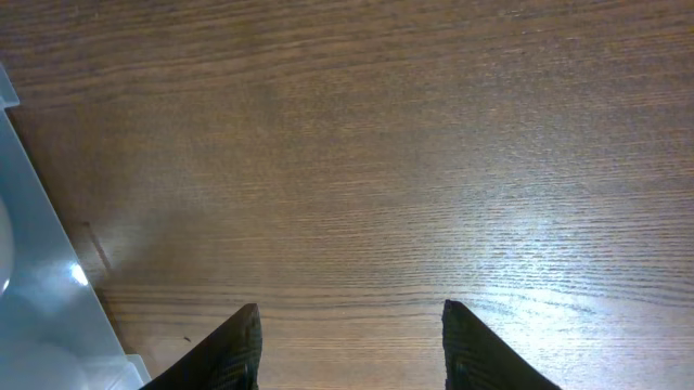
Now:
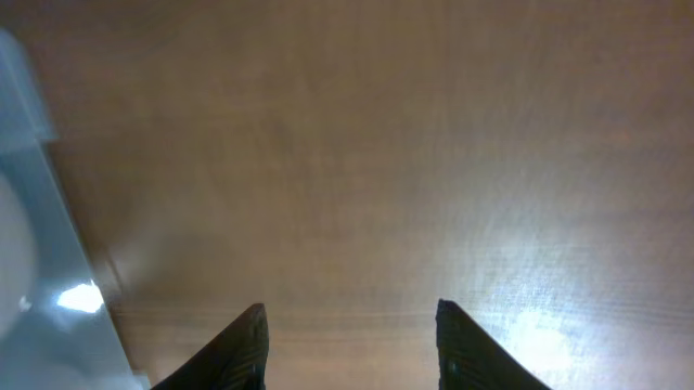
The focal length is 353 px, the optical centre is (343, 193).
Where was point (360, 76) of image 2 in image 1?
[355, 28]
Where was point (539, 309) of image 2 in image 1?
[551, 285]
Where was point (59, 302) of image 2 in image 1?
[44, 285]
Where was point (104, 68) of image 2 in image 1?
[65, 25]
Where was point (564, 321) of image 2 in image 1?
[577, 297]
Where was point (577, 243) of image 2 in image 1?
[595, 214]
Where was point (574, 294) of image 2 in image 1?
[589, 269]
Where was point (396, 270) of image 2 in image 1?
[397, 245]
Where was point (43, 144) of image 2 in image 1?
[7, 113]
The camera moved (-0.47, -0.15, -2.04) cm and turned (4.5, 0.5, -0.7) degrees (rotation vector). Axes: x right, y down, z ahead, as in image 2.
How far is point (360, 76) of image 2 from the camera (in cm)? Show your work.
Same point in image 1: (355, 28)
Lens distortion: small
Corrected for the turn = (355, 28) rotated by (-4.5, -0.5, 0.7) degrees = (353, 61)
Parallax in y = 61 - 76 = -15 px
Pixels from centre = 61 - 193 = -132 px
Depth = (focal length * move down - pixels from centre * move ahead) / parallax = (353 * (-0.15) - (-132) * (-2.04)) / (-15) = (-52.95 - 269.28) / (-15) = -322.23 / (-15) = 21.5 cm
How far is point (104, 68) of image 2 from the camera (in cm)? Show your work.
Same point in image 1: (65, 25)
Lens distortion: small
Corrected for the turn = (65, 25) rotated by (-4.5, -0.5, 0.7) degrees = (71, 54)
Parallax in x = 71 - 104 = -33 px
Pixels from centre = 71 - 343 = -272 px
Depth = (focal length * move right - pixels from centre * move ahead) / parallax = (353 * (-0.47) - (-272) * (-2.04)) / (-33) = (-165.91 - 554.88) / (-33) = -720.79 / (-33) = 21.8 cm
